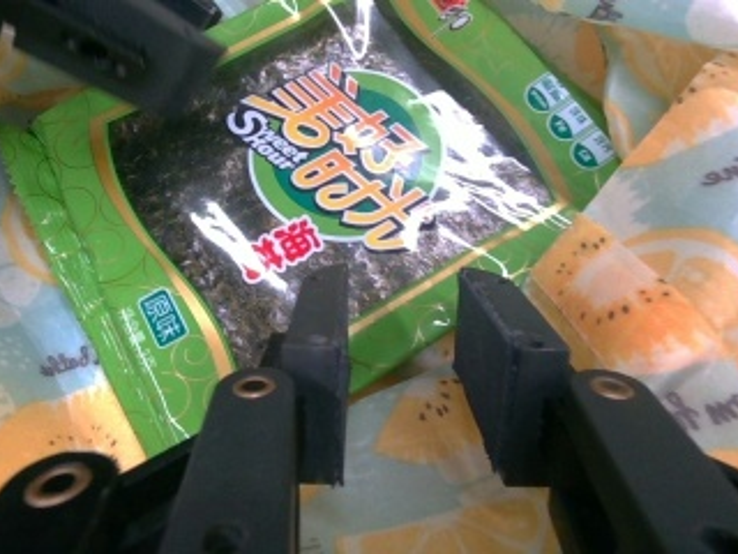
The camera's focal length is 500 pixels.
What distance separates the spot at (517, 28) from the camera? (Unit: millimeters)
About 134 millimeters from the camera.
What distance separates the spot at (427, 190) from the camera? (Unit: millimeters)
About 121 millimeters from the camera.
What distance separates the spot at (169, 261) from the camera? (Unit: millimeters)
About 117 millimeters from the camera.
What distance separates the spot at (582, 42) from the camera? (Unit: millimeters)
About 127 millimeters from the camera.
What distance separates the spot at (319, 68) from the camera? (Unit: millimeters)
About 135 millimeters from the camera.
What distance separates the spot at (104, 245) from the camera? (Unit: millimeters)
About 119 millimeters from the camera.
